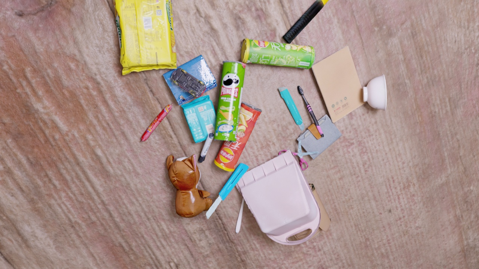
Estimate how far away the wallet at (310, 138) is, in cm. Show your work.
Edge pixels: (302, 154), (336, 127)
Actual size across the view ≈ 14.7 cm
Size in pixels = sqrt((336 - 302)^2 + (154 - 127)^2) = 43 px
Focal length ≈ 340 px
Depth = focal length * actual size / size in pixels = 340 * 14.7 / 43 = 116.2 cm
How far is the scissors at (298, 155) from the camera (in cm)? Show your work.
Edge pixels: (281, 150), (307, 168)
Actual size across the view ≈ 10.7 cm
Size in pixels = sqrt((307 - 281)^2 + (168 - 150)^2) = 32 px
Depth = focal length * actual size / size in pixels = 340 * 10.7 / 32 = 113.7 cm
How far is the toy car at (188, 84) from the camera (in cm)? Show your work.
Edge pixels: (173, 71), (203, 93)
Actual size across the view ≈ 10.6 cm
Size in pixels = sqrt((203 - 173)^2 + (93 - 71)^2) = 37 px
Depth = focal length * actual size / size in pixels = 340 * 10.6 / 37 = 97.4 cm
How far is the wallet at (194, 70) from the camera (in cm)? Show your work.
Edge pixels: (171, 91), (210, 69)
Actual size across the view ≈ 13.2 cm
Size in pixels = sqrt((210 - 171)^2 + (91 - 69)^2) = 45 px
Depth = focal length * actual size / size in pixels = 340 * 13.2 / 45 = 99.7 cm
